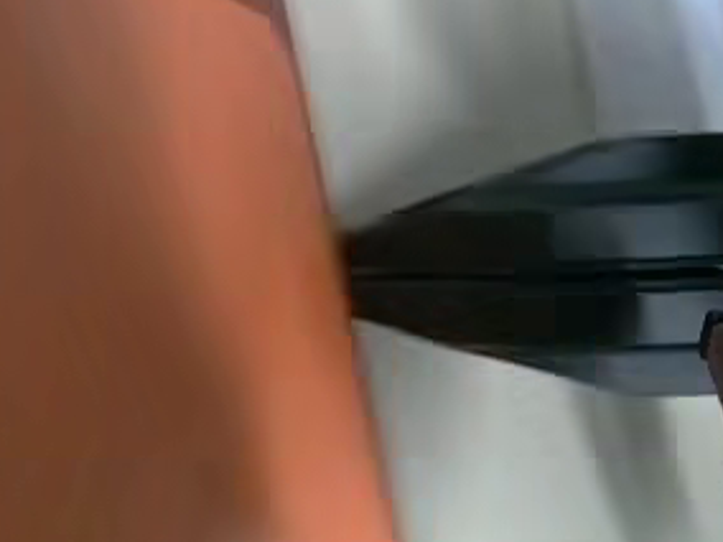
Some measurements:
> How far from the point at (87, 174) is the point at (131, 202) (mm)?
6 mm.
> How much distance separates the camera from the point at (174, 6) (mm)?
104 mm.
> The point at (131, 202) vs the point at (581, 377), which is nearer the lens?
The point at (131, 202).
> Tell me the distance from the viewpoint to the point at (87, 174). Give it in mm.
84 mm.
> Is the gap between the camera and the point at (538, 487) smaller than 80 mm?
No.
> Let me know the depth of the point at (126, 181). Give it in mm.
88 mm.
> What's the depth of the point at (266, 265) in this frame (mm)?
112 mm.
